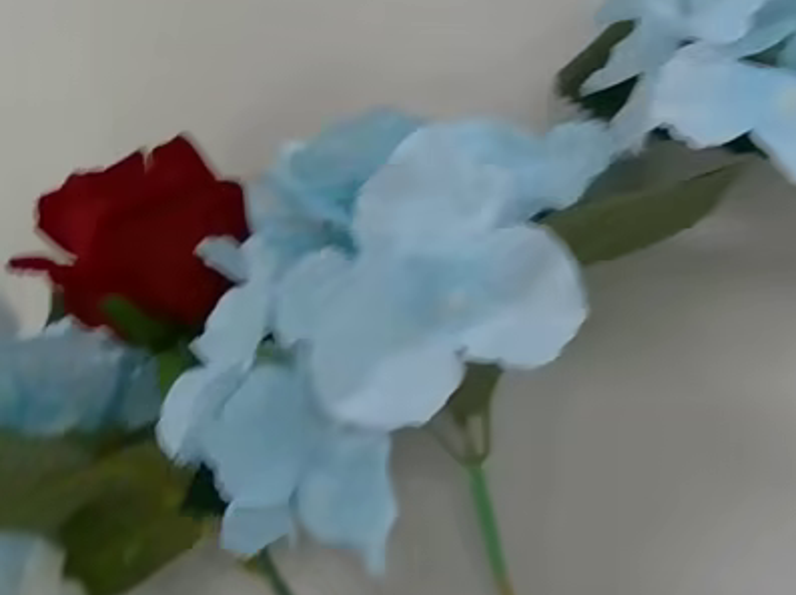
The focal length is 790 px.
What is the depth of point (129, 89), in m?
0.344
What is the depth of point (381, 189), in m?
0.194
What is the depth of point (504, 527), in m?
0.277
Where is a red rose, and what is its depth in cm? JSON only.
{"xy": [141, 229], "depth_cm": 24.6}
